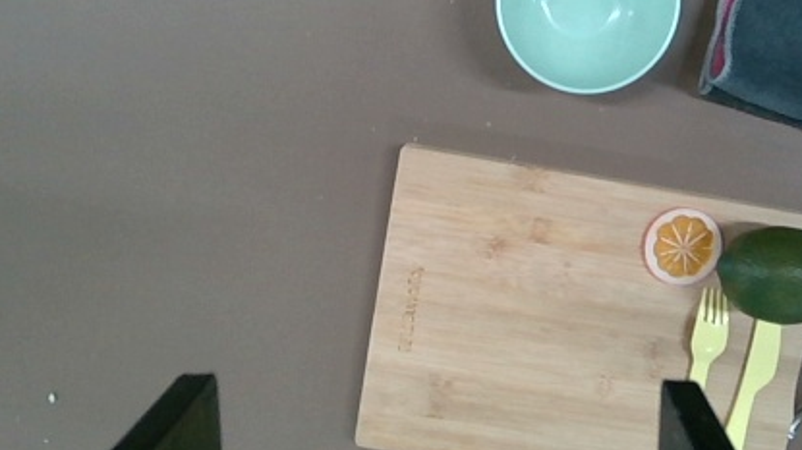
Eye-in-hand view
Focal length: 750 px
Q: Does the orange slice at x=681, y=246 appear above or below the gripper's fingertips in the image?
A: In the image, the orange slice at x=681, y=246 is above the gripper's fingertips.
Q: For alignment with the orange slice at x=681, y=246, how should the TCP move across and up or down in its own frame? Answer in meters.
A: The in-plane displacement from the gripper axis to the orange slice at x=681, y=246 amounts to 0.15 m to the right and 0.07 m down.
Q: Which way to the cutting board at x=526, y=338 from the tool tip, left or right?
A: Easy: right.
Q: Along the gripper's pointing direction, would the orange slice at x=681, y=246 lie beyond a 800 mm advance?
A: no
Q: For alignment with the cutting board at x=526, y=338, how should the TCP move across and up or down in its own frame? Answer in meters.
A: Shift 0.04 m to the right and 0.15 m down.
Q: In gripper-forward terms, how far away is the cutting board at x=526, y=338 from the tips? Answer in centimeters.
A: About 38 cm, forward only.
